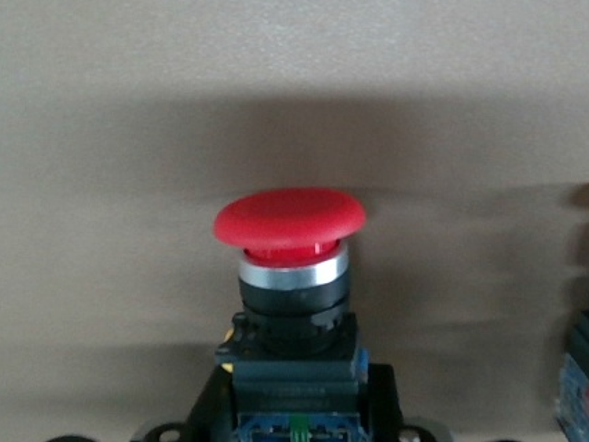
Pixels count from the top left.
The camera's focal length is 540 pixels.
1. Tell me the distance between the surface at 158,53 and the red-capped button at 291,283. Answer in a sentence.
I'd say 76 mm.
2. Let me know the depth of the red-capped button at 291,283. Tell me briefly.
Estimated at 130 mm.
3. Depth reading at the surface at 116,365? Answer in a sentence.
That's 180 mm.
